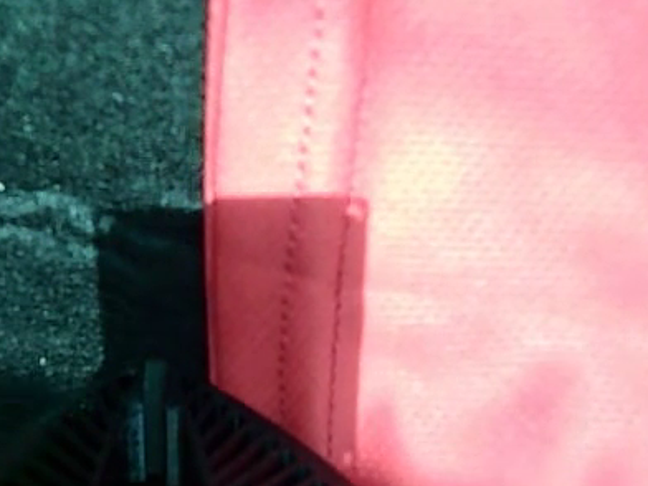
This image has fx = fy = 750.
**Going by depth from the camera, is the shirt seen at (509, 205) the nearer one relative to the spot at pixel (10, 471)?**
No

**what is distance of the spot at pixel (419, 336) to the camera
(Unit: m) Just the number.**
0.121

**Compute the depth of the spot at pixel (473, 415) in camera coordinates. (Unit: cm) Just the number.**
12.6

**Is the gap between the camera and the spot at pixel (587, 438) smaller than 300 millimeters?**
Yes

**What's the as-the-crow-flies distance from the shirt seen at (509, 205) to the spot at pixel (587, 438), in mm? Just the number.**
43

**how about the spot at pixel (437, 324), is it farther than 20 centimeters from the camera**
No

